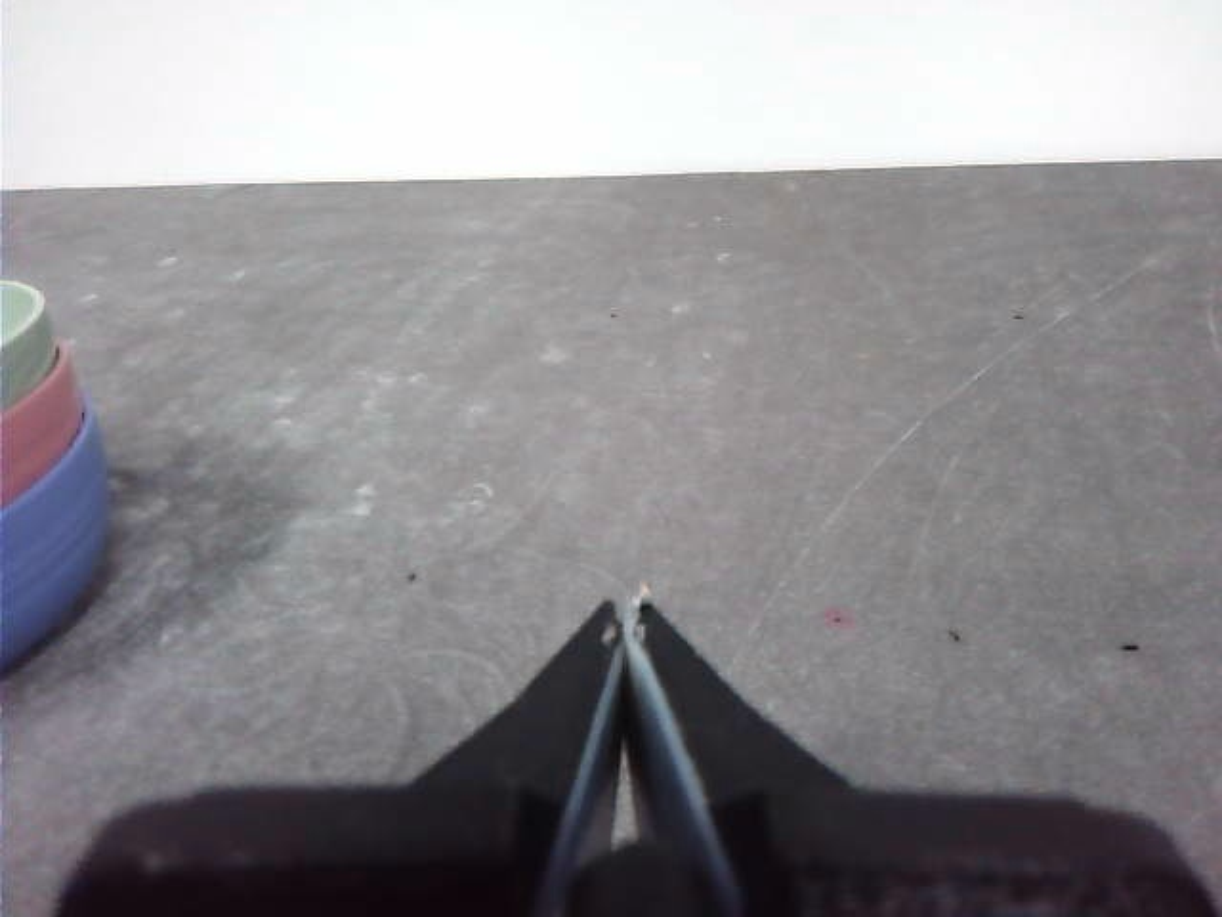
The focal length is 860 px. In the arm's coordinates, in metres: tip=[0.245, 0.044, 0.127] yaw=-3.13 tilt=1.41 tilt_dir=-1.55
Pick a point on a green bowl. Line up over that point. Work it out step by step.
Green bowl: at (27, 344)
Going straight down, the gripper lands: below the picture
Offset right in the picture: about -0.188 m
Offset up in the picture: about 0.148 m
Picture right, in the arm's axes = (cos(yaw), sin(yaw)) = (cos(-3.13), sin(-3.13)) = (-1.000, -0.012)
Picture up, in the arm's axes = (-sin(yaw), cos(yaw)) = (0.012, -1.000)
Move = offset right * picture right + offset up * picture up = -0.188 * (-1.000, -0.012) + 0.148 * (0.012, -1.000) = (0.190, -0.146) m
New position = tip + move = (0.245, 0.044) + (0.190, -0.146) = (0.435, -0.102) m
Length of the move = sqrt(0.190^2 + (-0.146)^2) = 0.240 m
Lined up to begin with (within 0.02 m)? 0.240 >= 0.02, so no
